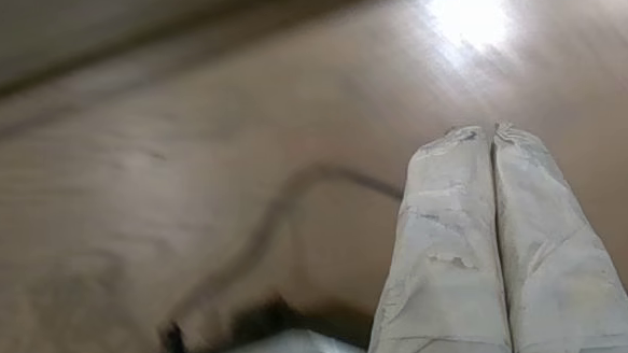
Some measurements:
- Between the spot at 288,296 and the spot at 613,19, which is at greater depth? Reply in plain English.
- As for the spot at 288,296 and the spot at 613,19, the farther away is the spot at 288,296.
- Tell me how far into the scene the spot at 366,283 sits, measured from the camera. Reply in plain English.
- From the viewpoint of this photo, the spot at 366,283 is 1.011 meters away.
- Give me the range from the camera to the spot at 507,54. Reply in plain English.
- Looking through the camera, the spot at 507,54 is about 0.923 meters away.
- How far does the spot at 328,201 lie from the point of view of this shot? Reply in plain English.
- The range from the camera to the spot at 328,201 is 1.012 meters.
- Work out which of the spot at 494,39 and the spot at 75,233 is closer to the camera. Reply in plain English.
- Of the spot at 494,39 and the spot at 75,233, the one in front from the camera's view is the spot at 494,39.
